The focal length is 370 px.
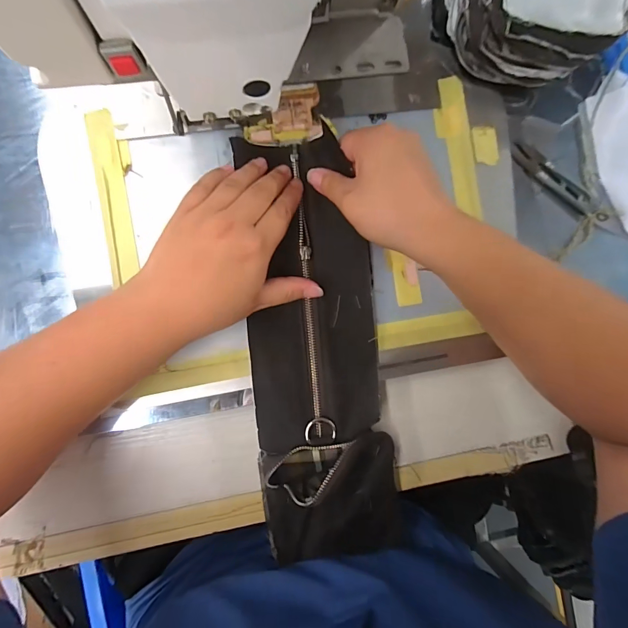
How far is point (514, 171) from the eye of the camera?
14.72 inches

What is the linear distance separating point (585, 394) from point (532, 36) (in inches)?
12.38

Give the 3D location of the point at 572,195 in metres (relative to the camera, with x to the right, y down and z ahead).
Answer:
(0.265, -0.122, 0.379)

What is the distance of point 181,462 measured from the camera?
14.00 inches

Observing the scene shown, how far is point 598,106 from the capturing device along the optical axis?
0.38 m

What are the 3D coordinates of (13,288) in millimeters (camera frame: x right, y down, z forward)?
(-262, -22, 322)

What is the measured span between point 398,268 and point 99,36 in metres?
0.27

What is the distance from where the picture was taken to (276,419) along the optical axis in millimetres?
333

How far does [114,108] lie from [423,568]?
1.570ft

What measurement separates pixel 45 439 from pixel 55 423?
0.01m

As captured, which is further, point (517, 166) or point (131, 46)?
point (517, 166)

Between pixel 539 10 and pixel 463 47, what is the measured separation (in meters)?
0.06

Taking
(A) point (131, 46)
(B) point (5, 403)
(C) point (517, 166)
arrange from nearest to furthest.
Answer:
(A) point (131, 46)
(B) point (5, 403)
(C) point (517, 166)

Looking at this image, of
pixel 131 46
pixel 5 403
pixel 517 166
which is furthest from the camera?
pixel 517 166

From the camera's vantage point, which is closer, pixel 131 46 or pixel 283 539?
pixel 131 46

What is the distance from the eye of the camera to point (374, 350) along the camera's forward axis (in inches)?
13.50

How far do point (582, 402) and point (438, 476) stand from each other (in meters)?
0.15

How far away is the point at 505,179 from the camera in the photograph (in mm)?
373

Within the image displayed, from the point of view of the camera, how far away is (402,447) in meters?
0.37

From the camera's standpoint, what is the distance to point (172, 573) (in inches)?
15.80

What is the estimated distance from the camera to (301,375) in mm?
342

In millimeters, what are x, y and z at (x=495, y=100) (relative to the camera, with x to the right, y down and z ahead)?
(185, -217, 375)

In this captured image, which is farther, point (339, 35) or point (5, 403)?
point (339, 35)
